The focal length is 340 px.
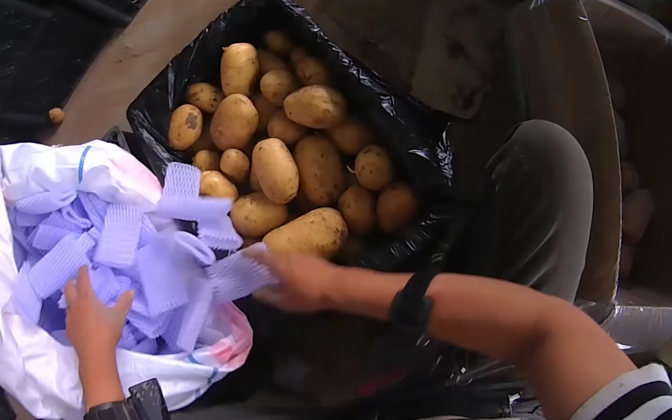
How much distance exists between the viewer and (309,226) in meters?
0.480

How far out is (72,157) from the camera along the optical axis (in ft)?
1.181

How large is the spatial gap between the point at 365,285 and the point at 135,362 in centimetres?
31.2

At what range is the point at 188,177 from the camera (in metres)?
0.502

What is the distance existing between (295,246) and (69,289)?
32.0cm

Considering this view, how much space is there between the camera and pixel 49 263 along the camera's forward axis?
13.52 inches

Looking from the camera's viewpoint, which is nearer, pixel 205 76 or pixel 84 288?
pixel 84 288

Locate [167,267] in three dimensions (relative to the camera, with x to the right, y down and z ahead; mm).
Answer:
(-237, 79, 426)

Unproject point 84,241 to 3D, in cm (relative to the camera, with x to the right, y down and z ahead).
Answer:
(-35.5, 3.6, 38.0)

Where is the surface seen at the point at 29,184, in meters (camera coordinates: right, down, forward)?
(-0.425, -0.056, 0.328)

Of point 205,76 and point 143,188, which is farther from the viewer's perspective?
point 205,76

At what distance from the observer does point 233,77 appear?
1.670 ft

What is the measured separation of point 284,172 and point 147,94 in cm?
29.8

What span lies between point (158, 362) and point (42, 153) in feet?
1.117

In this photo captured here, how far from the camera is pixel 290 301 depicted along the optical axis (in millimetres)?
353

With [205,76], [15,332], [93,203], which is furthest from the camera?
[205,76]

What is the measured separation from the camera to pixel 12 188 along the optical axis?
0.314 m

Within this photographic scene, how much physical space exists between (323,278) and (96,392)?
0.270 m

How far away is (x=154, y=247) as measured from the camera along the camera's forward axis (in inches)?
17.14

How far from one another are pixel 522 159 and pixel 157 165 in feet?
1.761

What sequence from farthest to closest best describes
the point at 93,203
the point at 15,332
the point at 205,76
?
the point at 205,76 > the point at 93,203 > the point at 15,332

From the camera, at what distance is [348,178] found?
0.530 meters
